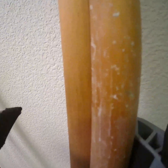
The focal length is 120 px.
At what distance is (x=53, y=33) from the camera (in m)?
0.15

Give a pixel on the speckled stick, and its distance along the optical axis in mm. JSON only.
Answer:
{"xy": [114, 76], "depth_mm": 50}

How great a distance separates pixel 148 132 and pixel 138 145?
1.5cm

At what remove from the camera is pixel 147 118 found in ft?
0.56

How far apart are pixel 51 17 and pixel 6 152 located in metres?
0.47

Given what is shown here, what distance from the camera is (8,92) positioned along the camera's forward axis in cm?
22.5

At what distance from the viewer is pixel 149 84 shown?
151 millimetres

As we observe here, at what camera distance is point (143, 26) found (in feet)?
0.41

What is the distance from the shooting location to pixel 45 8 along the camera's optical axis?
0.14 metres

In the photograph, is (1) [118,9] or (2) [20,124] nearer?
(1) [118,9]

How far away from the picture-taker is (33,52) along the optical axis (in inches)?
6.67

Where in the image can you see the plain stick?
(74, 76)

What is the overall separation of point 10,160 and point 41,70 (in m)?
0.44

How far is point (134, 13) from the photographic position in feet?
0.15

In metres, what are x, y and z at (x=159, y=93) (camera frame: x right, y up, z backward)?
(0.091, -0.012, -0.153)

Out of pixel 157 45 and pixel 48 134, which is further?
pixel 48 134

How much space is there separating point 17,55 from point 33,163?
33.5cm

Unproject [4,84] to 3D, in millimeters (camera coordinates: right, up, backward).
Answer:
(-157, -1, -218)

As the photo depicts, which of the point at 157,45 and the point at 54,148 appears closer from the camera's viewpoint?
the point at 157,45
